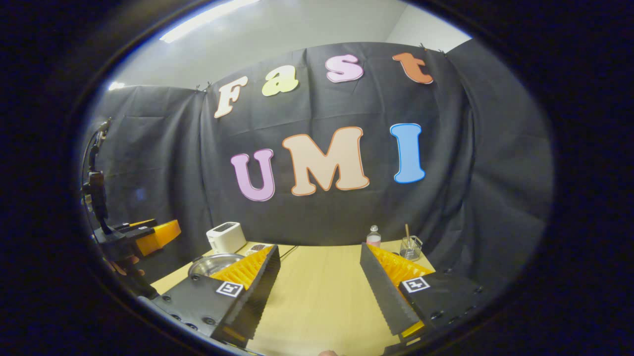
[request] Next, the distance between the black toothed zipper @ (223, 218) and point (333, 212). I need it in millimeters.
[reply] not in view
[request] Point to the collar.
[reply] not found
